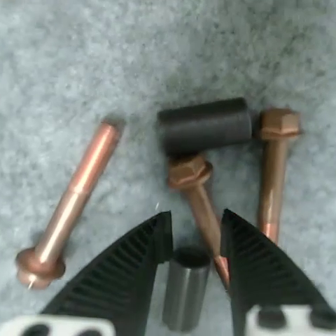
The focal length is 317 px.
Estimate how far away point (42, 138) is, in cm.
12.9
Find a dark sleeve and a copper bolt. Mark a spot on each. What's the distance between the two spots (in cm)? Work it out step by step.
Dark sleeve: pixel (186, 283), depth ≈ 12.9 cm
Copper bolt: pixel (202, 203), depth ≈ 12.6 cm
Difference in the image plane ≈ 3.4 cm
Depth difference = 12.9 − 12.6 = 0.3 cm
Distance = √(difference in the image plane² + depth difference²) = √(3.4² + 0.3²) = 3.4 cm
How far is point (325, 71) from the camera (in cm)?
12.2
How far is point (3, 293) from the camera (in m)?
0.154
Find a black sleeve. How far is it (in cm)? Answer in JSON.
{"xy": [206, 126], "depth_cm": 11.4}
